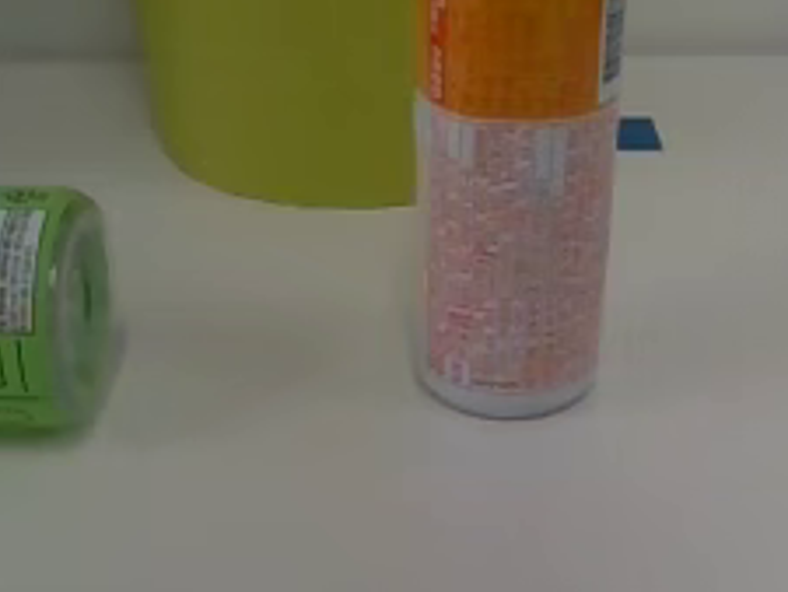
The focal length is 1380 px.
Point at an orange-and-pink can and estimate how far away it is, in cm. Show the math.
Pixel: (520, 22)
Opposite edges: (418, 150), (614, 150)
Span in the image = 614 - 418 = 196 px
Physical span ≈ 5.0 cm
Depth = focal length · physical span / span in the image = 1380 · 5.0 / 196 = 35.2 cm
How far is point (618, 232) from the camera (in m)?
0.490
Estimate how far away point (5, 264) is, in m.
0.339
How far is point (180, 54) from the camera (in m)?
0.499
